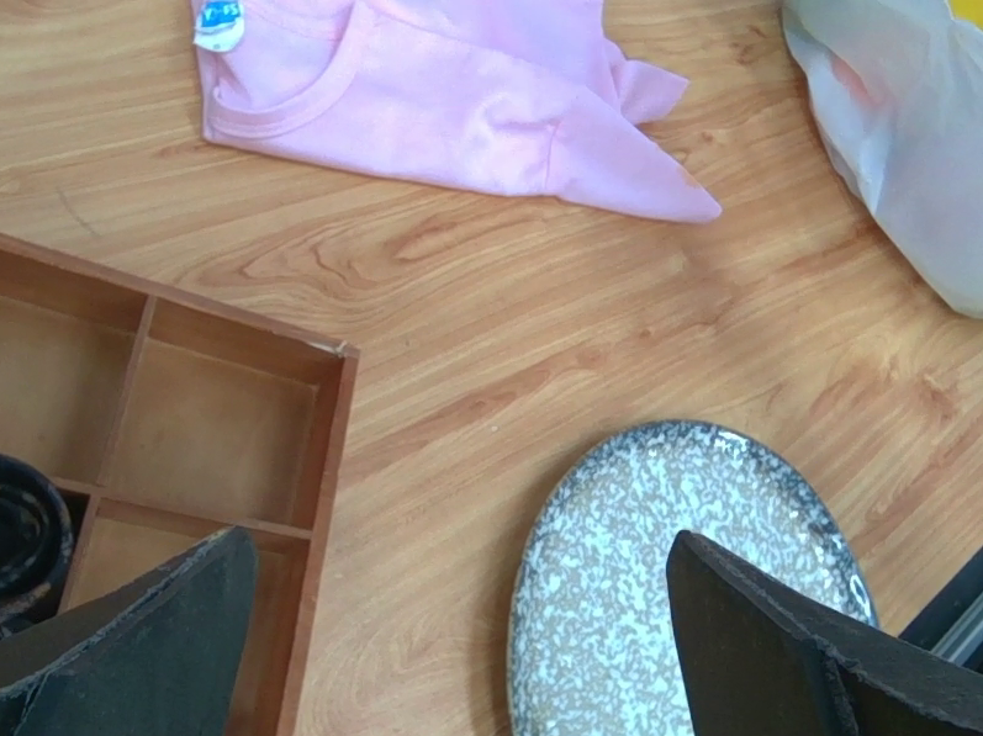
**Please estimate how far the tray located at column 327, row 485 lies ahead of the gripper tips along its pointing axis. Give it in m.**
0.121m

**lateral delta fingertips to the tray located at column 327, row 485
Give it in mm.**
Left by 57mm

